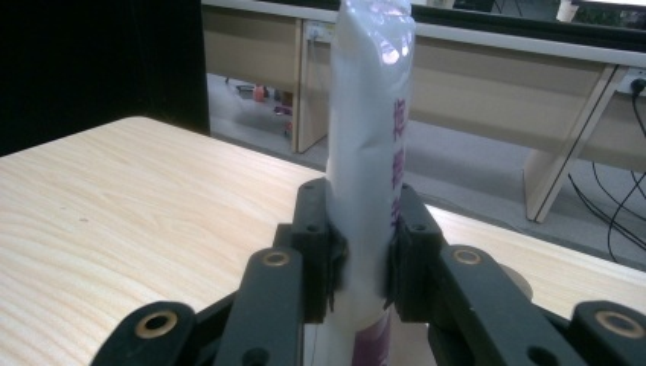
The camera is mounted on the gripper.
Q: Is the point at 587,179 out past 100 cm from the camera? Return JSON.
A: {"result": true}
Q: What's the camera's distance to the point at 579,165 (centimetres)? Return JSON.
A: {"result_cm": 179.5}
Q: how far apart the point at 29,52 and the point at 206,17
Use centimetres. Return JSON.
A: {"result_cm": 85.5}
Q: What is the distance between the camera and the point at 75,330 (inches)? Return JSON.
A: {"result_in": 8.5}
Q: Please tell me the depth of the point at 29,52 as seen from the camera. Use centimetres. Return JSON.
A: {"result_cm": 95.0}
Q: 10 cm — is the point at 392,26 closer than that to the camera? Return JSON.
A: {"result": true}
